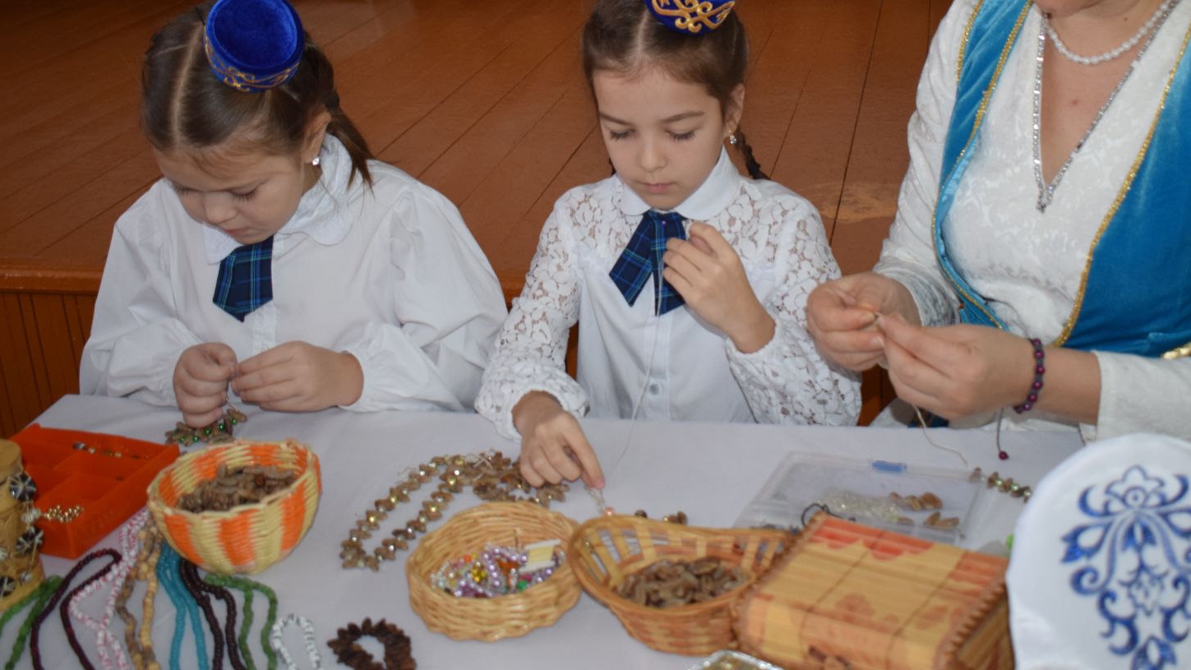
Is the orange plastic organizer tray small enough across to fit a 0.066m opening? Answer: No.
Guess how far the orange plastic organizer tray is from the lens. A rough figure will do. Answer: 1.9m.
